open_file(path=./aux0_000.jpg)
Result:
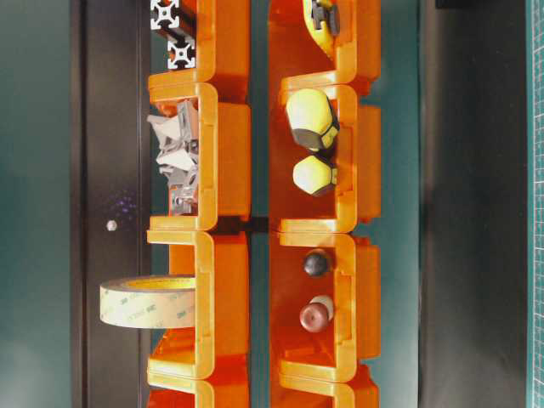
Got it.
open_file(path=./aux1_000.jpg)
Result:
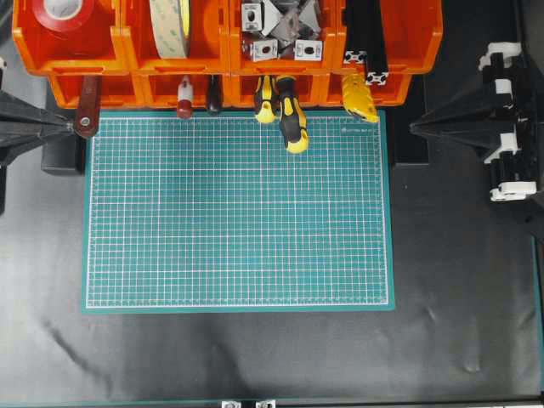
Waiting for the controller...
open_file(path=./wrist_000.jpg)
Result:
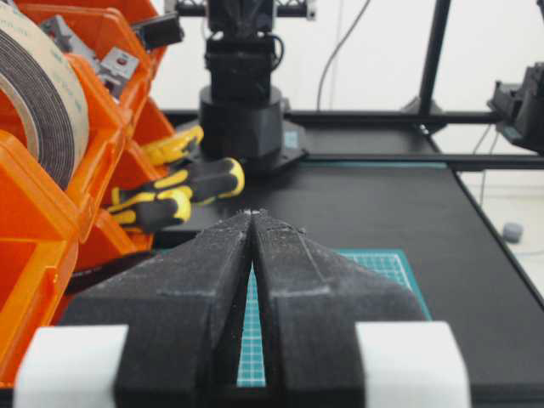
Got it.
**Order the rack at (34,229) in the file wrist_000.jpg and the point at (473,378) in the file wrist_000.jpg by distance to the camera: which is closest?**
The point at (473,378) in the file wrist_000.jpg, I think.

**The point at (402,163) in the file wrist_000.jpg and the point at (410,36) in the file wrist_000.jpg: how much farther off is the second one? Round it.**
Around 1.02 m, I think.

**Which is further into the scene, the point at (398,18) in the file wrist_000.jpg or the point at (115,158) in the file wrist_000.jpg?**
The point at (398,18) in the file wrist_000.jpg is further away.

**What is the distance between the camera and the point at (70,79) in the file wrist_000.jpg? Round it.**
Roughly 0.24 m from the viewpoint.

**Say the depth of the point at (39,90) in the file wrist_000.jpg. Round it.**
Roughly 0.22 m.

